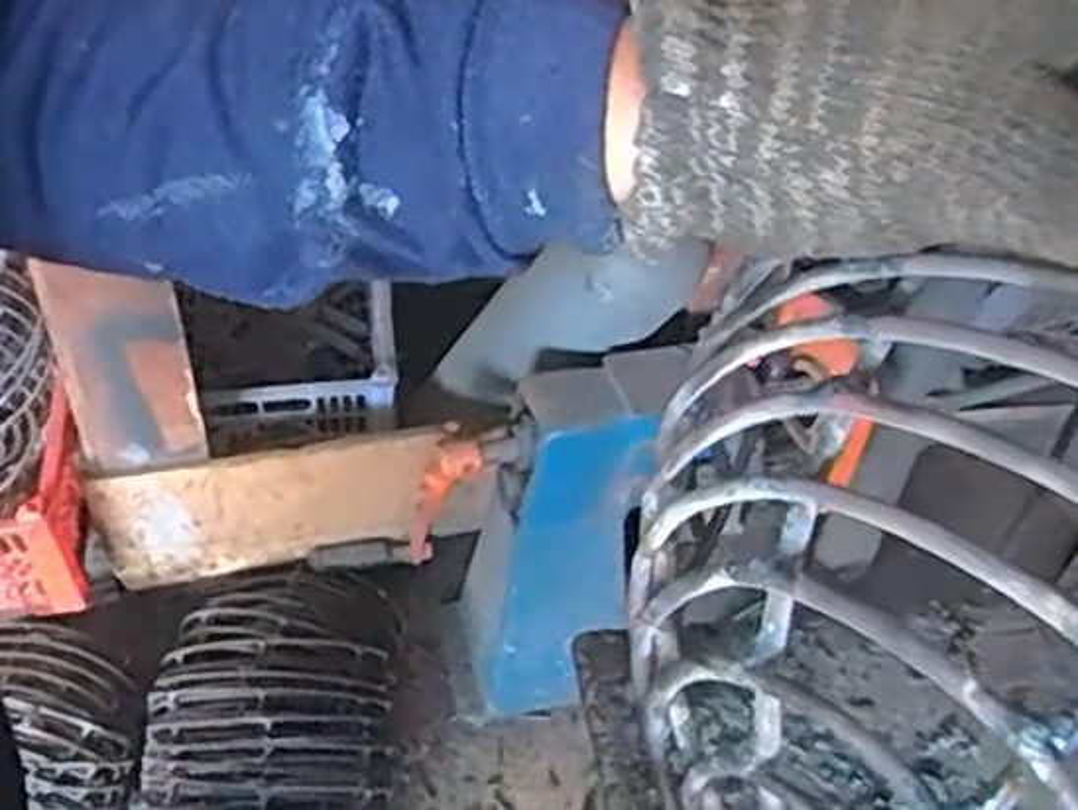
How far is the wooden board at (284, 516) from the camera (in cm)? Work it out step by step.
Endpoints: (84, 489), (443, 433)
True size ≈ 41.3 cm
Size in pixels = √((443 - 84)² + (489 - 433)²) = 363 px
Focal length ≈ 1150 px
Depth = focal length × true size / size in pixels = 1150 × 41.3 / 363 = 130.8 cm
